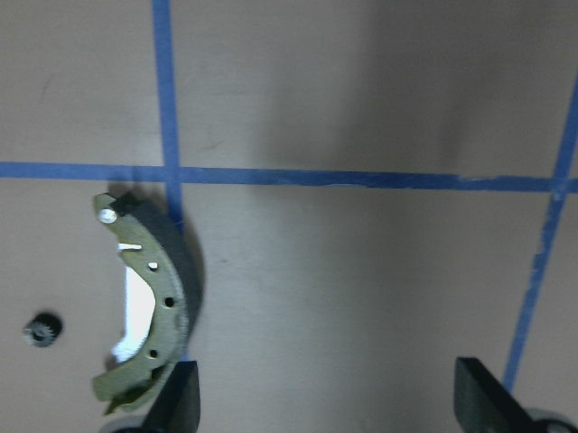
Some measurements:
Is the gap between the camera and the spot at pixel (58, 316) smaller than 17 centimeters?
No.
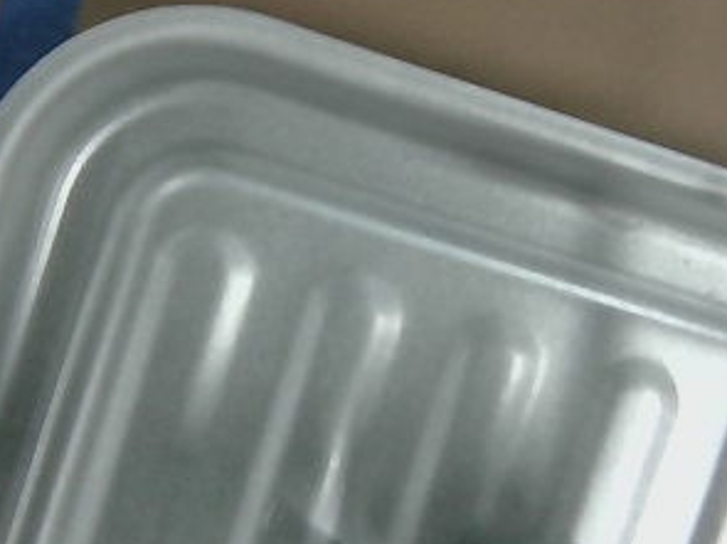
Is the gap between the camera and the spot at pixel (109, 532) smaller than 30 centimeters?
Yes.
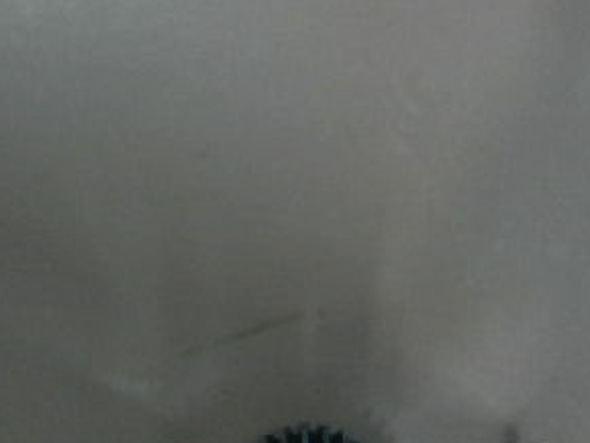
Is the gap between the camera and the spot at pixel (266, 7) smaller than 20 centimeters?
Yes.
